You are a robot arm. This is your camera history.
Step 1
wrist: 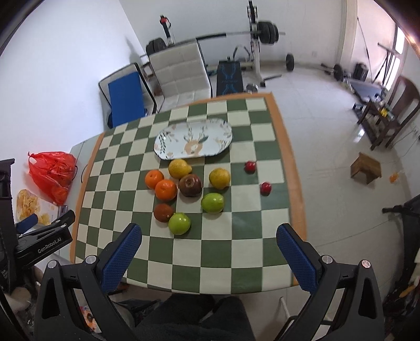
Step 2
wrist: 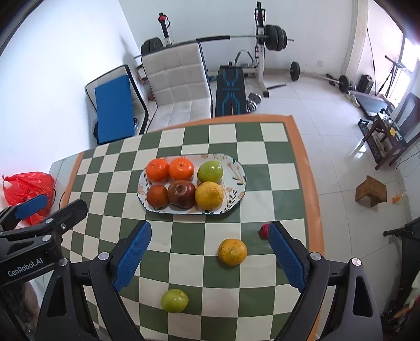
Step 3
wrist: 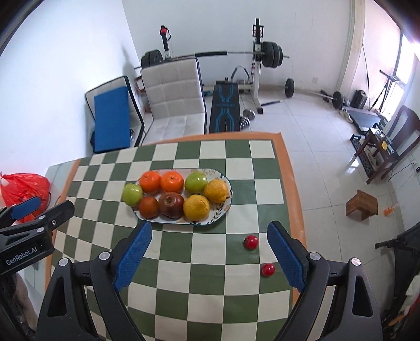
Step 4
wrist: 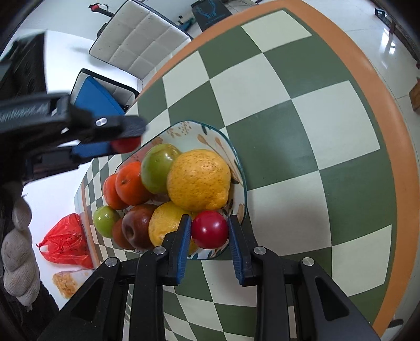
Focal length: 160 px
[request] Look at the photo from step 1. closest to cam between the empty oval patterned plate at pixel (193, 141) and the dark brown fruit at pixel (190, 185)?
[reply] The dark brown fruit.
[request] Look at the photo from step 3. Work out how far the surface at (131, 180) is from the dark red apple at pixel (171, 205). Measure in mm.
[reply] 212 millimetres.
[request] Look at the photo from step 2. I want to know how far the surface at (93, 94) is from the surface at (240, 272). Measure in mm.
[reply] 1383 millimetres.
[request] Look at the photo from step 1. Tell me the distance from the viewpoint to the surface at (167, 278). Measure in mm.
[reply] 404 millimetres.
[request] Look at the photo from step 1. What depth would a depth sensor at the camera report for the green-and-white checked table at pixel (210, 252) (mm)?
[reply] 417 millimetres.
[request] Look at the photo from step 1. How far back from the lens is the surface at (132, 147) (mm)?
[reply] 639 millimetres.
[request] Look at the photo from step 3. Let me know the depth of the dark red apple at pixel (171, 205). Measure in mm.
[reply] 360 millimetres.
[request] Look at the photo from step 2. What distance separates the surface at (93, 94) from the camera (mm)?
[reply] 869 millimetres.
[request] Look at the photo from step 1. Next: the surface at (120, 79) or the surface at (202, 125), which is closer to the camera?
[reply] The surface at (202, 125).
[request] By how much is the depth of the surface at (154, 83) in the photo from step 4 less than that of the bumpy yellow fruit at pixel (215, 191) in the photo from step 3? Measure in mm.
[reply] 115 millimetres.
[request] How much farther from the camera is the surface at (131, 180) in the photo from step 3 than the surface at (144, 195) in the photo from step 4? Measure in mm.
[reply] 282 millimetres.
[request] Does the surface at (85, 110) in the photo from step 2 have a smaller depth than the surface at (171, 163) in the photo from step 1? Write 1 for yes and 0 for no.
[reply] 0
